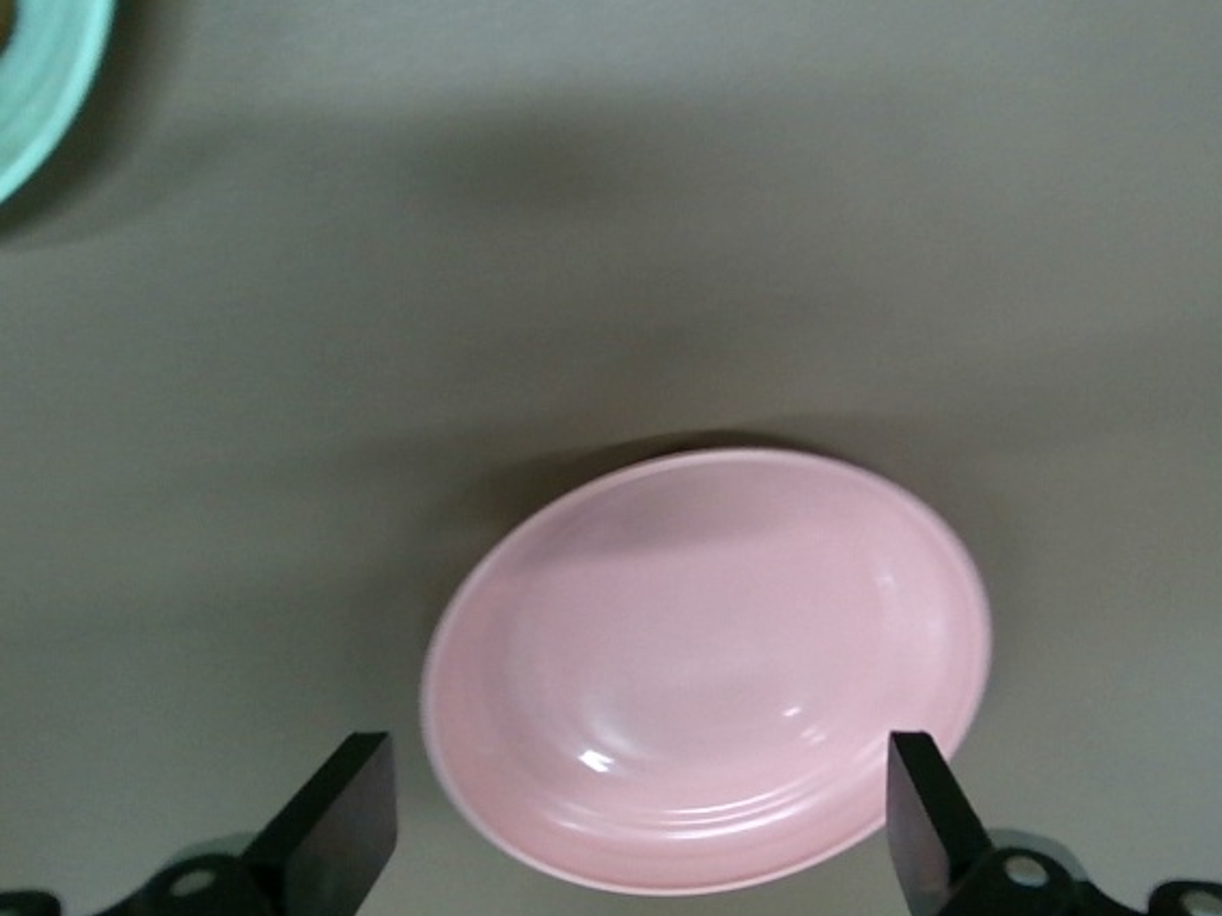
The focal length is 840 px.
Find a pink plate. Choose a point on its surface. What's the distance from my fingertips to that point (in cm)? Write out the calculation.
Where the fingertips would meet: at (643, 749), depth ≈ 16.4 cm
Pink plate: at (673, 673), depth ≈ 31.3 cm
Ahead = object depth - fingertip depth = 31.3 - 16.4 = 14.9 cm
Right of the fingertips ≈ 0.2 cm
Down from the fingertips ≈ 2.7 cm
Total distance = √(ahead² + right² + down²) = √(14.9² + 0.2² + 2.7²) = 15.1 cm
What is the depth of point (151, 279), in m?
0.228
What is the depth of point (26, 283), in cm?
22.4
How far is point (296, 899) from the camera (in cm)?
11.4
